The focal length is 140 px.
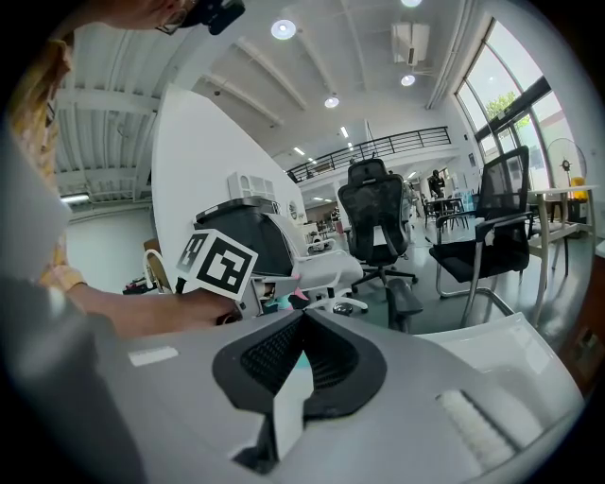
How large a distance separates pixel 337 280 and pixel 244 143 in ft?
10.655

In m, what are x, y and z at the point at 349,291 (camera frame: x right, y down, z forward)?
(0.409, 0.478, 1.239)

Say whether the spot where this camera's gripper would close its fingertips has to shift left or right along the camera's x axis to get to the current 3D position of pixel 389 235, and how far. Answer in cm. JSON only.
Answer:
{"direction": "right", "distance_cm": 68.2}

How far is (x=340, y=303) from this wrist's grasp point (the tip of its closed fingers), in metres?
1.105

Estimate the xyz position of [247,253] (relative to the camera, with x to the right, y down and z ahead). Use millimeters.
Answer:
(-71, 17, 168)

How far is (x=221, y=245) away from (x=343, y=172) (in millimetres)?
5749

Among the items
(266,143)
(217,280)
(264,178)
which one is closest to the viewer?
(217,280)

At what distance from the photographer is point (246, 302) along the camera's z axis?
6.28 inches

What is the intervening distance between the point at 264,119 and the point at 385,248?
6.898 metres

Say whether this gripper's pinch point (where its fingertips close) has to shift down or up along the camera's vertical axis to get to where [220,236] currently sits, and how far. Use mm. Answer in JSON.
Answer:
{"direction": "up", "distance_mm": 56}

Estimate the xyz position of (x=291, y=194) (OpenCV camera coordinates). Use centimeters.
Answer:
(-37.4, -129.4, 392.6)

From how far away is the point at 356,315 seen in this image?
37.99 inches

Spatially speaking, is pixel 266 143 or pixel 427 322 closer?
pixel 427 322

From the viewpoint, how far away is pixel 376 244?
3.441ft

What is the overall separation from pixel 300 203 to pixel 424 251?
344.2 centimetres

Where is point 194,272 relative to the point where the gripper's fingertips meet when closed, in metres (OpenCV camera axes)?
(-0.103, -0.020, 0.012)

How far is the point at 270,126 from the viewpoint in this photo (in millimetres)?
5257

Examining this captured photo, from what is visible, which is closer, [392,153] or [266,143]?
[392,153]

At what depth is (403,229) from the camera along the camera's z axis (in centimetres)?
103.9

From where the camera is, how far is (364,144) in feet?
14.803

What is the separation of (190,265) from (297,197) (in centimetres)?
433.3

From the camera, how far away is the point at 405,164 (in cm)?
395.1

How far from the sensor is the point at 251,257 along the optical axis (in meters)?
0.172

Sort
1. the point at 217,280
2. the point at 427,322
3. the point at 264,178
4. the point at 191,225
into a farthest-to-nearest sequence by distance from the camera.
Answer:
1. the point at 264,178
2. the point at 191,225
3. the point at 427,322
4. the point at 217,280

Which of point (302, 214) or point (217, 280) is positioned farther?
point (302, 214)

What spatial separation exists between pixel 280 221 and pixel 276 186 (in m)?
2.681

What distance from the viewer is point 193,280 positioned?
0.117 m
